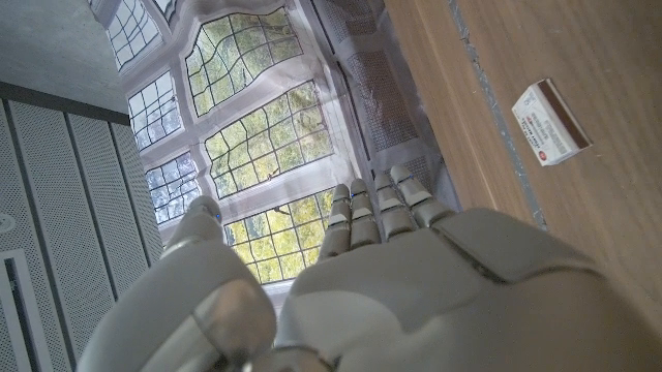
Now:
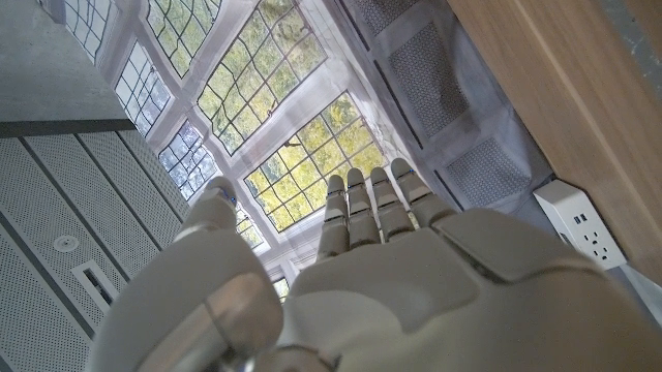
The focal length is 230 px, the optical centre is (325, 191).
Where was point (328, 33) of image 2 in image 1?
[339, 135]
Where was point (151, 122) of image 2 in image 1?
[152, 140]
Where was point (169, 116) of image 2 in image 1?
[172, 141]
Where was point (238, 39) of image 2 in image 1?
[261, 109]
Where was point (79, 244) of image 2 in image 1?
[14, 227]
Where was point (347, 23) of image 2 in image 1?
[356, 133]
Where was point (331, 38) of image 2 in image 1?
[341, 139]
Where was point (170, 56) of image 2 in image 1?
[194, 95]
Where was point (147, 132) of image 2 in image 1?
[144, 147]
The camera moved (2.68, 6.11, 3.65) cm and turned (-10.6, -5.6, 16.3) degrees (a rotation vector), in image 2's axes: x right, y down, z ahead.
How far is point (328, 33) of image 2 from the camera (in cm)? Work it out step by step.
In image 1: (339, 135)
Lens distortion: small, but non-square pixels can throw off triangulation
Depth by eye ≈ 43.5 cm
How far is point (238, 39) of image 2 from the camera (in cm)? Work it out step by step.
In image 1: (261, 109)
Lens distortion: small, but non-square pixels can throw off triangulation
Depth by eye ≈ 49.4 cm
